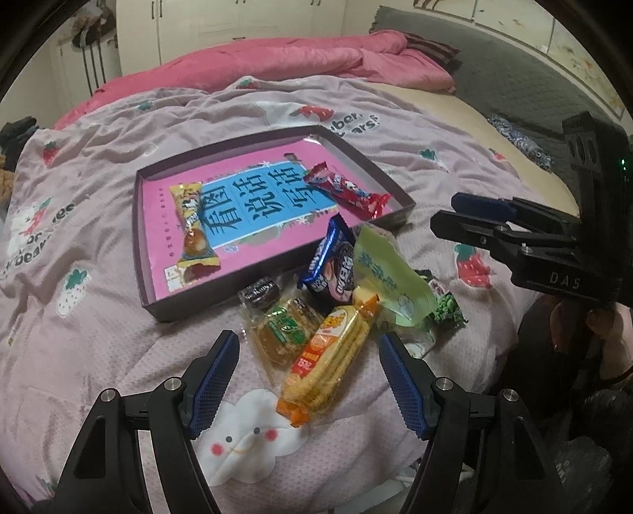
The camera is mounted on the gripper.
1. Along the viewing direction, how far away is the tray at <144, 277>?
That's 18.7 cm.
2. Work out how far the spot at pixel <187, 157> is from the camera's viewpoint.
Around 29.1 cm.
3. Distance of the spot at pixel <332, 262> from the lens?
Roughly 19.7 cm from the viewpoint.
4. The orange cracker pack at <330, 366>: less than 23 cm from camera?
Yes
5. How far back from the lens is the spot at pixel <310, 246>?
About 21.3 cm.
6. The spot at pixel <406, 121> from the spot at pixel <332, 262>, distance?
It comes to 47.8 cm.
